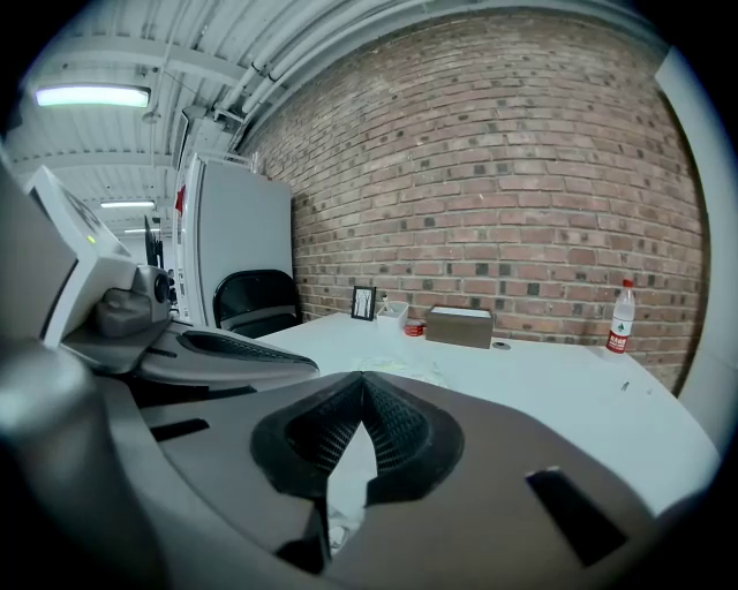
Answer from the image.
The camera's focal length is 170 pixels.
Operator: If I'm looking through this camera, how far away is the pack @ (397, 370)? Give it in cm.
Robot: About 27.1 cm.
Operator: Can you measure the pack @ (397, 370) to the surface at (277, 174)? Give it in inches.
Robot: About 57.8 in.
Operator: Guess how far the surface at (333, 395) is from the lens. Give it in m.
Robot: About 0.075 m.
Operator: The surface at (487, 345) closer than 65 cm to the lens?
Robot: Yes.
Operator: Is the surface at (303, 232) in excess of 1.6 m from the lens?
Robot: No.
